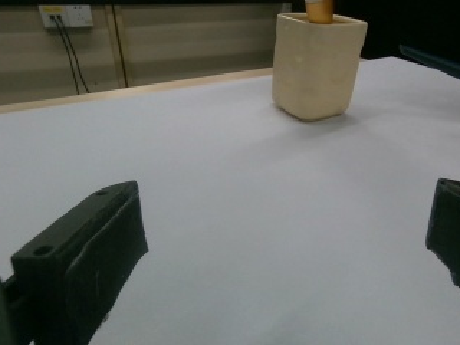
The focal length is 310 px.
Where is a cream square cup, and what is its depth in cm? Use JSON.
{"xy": [316, 53], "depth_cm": 32.4}
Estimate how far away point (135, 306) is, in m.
0.167
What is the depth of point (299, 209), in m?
0.241
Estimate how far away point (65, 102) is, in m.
0.442
